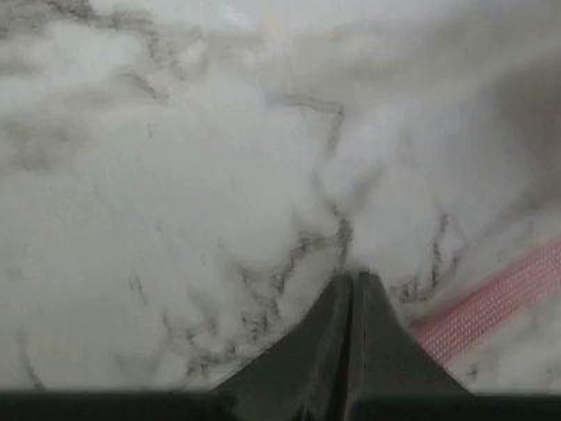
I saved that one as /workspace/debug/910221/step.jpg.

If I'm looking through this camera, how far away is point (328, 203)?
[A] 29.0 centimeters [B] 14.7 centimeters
B
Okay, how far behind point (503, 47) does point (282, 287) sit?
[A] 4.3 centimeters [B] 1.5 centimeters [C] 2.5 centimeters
C
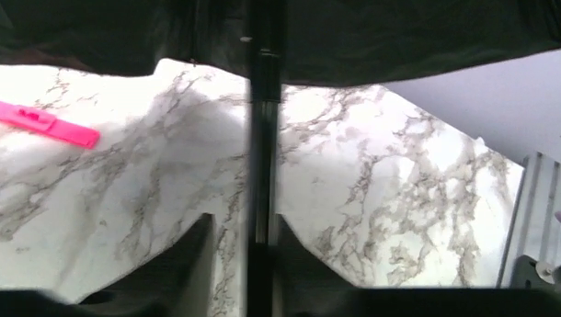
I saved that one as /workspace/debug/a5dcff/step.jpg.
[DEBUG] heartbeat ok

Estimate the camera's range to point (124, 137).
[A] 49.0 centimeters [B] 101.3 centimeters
A
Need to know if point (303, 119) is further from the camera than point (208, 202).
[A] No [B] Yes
B
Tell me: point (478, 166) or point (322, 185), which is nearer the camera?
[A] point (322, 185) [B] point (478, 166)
A
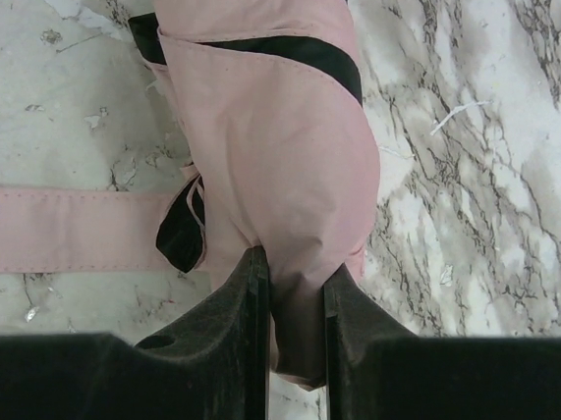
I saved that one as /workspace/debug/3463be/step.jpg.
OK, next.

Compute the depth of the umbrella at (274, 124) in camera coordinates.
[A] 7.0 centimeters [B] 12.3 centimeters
B
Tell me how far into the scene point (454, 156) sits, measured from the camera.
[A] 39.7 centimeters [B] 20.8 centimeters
B
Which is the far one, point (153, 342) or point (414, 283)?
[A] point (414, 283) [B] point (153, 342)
A
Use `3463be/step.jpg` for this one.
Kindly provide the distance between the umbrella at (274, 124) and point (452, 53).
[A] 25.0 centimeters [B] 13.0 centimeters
B
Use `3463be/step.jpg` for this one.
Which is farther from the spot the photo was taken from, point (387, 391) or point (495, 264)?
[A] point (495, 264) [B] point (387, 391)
A
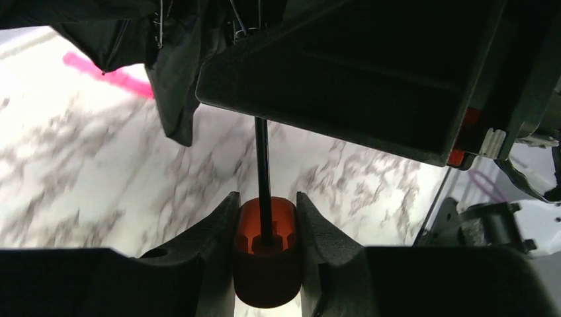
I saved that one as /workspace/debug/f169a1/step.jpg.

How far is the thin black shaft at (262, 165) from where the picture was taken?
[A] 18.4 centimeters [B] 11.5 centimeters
B
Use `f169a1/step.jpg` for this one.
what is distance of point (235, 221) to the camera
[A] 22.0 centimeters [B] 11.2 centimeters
B
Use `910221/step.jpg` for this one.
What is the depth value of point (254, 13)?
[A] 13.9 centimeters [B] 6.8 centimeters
A
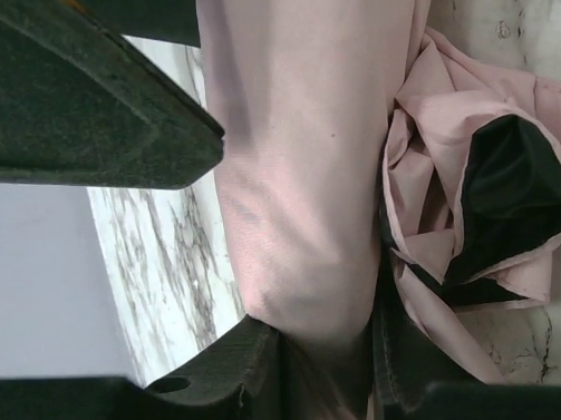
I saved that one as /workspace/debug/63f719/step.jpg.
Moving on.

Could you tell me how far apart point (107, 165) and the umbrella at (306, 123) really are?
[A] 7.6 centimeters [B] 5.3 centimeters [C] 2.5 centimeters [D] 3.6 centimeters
D
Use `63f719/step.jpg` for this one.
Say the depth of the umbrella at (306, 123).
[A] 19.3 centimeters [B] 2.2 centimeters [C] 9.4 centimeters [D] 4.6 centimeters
C
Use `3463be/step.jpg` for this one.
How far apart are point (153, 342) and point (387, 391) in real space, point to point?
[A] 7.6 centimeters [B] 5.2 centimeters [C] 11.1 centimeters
B
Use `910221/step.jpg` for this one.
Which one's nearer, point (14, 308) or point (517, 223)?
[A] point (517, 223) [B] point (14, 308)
A
